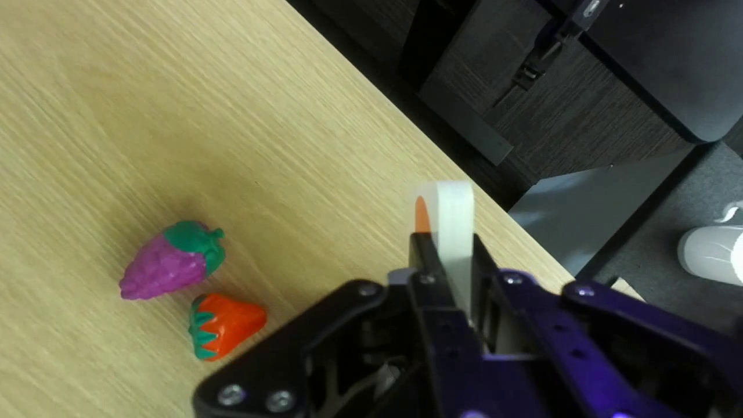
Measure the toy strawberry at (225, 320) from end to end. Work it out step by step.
True size ≈ 3.9 cm
Edge pixels: (215, 359), (232, 299)
Size in the image = √((232 − 215)² + (359 − 299)²) = 62 px
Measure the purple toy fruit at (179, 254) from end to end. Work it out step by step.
True size ≈ 6.3 cm
Edge pixels: (124, 274), (218, 241)
Size in the image = √((218 − 124)² + (274 − 241)²) = 100 px
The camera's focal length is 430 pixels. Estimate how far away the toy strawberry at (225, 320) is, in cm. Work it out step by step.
Distance from the camera = focal length × true size ÷ size in the image = 430 × 3.9 ÷ 62 = 27.0 cm
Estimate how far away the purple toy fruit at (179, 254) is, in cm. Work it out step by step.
Distance from the camera = focal length × true size ÷ size in the image = 430 × 6.3 ÷ 100 = 27.1 cm
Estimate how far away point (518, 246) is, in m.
0.33
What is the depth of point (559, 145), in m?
1.18
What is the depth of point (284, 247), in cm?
31.9
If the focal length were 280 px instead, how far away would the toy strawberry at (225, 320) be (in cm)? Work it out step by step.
Distance from the camera = focal length × true size ÷ size in the image = 280 × 3.9 ÷ 62 = 17.6 cm
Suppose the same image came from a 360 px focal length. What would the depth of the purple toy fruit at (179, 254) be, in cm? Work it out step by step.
Distance from the camera = focal length × true size ÷ size in the image = 360 × 6.3 ÷ 100 = 22.7 cm
